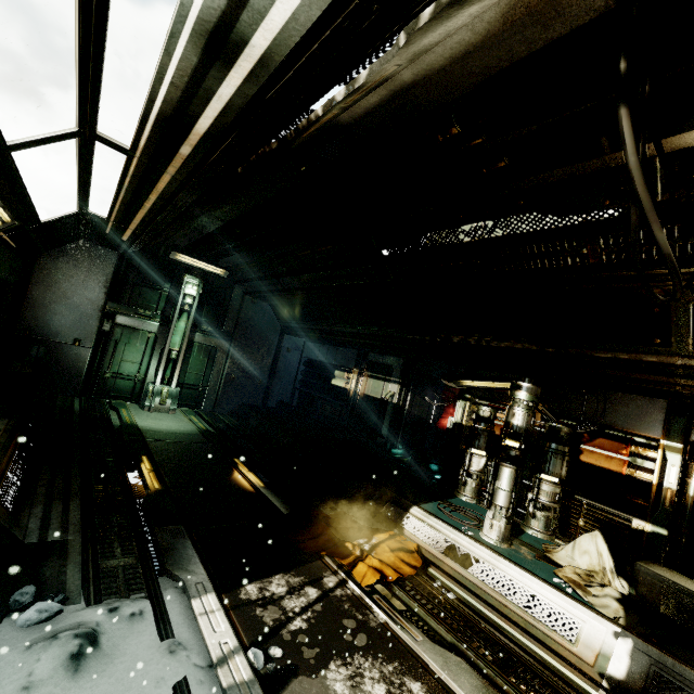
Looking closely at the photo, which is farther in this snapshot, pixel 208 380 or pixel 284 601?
pixel 208 380

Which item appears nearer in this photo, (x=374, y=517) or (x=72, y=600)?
(x=72, y=600)

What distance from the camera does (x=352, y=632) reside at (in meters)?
3.29

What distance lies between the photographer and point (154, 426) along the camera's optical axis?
831 centimetres

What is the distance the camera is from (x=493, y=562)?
4652 millimetres

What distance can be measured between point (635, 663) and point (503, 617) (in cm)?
121

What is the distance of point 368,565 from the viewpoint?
422cm

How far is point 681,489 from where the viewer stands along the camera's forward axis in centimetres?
483

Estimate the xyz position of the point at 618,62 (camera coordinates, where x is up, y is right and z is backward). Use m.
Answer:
(1.07, 1.02, -1.31)

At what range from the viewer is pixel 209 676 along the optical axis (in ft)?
8.28

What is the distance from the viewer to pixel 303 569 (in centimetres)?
408

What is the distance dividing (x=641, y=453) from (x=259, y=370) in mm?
10395

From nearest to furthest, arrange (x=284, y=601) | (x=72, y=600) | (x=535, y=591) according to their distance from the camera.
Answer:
1. (x=72, y=600)
2. (x=284, y=601)
3. (x=535, y=591)

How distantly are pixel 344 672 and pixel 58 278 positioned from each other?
10.4m

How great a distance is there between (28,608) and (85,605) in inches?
14.7

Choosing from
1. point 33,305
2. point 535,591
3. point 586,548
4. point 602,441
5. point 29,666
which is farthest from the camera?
point 33,305

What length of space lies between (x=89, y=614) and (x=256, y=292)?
8993 mm

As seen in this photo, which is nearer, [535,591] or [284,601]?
[284,601]

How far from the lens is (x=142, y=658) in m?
2.50

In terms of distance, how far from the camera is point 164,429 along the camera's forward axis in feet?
27.0

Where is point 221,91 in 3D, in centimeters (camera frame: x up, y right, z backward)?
(176, -86, -239)

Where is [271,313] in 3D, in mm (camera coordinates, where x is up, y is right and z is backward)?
(1184, -2698, -12422)

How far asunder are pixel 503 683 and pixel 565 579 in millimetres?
1846
